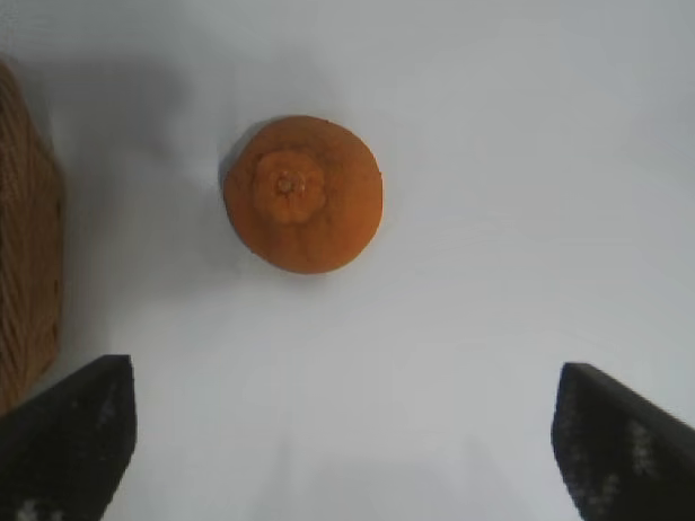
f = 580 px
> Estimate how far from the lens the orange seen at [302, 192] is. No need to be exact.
28 cm
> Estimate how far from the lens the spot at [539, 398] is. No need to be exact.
34 cm
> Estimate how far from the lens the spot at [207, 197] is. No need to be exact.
35 cm
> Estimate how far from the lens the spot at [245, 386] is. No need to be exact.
35 cm
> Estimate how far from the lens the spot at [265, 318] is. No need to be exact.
35 cm
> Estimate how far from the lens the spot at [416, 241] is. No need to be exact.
34 cm
